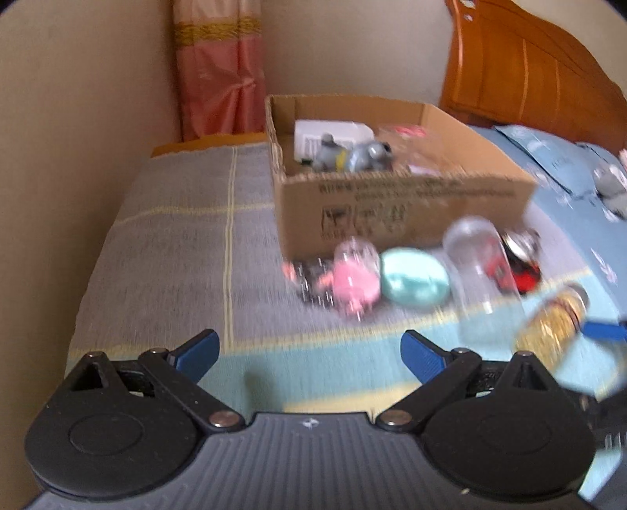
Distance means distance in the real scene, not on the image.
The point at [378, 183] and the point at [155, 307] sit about 182 mm from each other.
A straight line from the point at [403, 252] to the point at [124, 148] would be 455 mm long.
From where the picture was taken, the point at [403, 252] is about 220 mm away.
